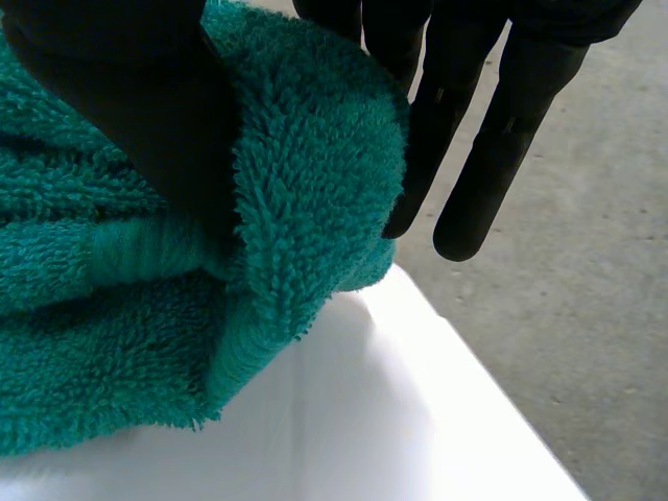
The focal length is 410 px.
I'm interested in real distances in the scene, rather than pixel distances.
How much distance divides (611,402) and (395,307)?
50.0 cm

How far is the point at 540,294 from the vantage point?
21.17 inches

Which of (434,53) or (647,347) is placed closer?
(434,53)

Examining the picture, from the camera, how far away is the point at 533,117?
0.399 ft

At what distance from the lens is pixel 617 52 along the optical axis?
0.46 meters

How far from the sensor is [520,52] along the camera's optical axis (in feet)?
0.35

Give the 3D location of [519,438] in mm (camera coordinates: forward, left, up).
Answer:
(190, -88, -89)

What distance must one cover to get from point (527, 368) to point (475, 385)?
15.86 inches

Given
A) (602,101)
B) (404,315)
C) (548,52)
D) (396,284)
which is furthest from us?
(602,101)

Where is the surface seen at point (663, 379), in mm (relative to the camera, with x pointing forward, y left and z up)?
(588, -481, -191)

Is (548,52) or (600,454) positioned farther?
(600,454)

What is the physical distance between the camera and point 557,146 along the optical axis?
485mm

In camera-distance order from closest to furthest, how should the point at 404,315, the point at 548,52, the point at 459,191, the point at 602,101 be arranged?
the point at 548,52 → the point at 459,191 → the point at 404,315 → the point at 602,101

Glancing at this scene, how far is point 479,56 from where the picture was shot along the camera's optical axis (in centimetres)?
11.9

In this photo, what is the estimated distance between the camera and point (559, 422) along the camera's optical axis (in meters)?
0.60

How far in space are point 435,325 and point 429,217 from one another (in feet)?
0.73

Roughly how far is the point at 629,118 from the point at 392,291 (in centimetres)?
38.3

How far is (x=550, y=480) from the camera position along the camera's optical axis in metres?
0.17

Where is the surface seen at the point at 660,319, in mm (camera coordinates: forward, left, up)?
(561, -454, -100)

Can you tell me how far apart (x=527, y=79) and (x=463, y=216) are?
42 millimetres

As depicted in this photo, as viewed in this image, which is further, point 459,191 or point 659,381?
point 659,381

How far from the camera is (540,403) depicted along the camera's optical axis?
0.59 metres
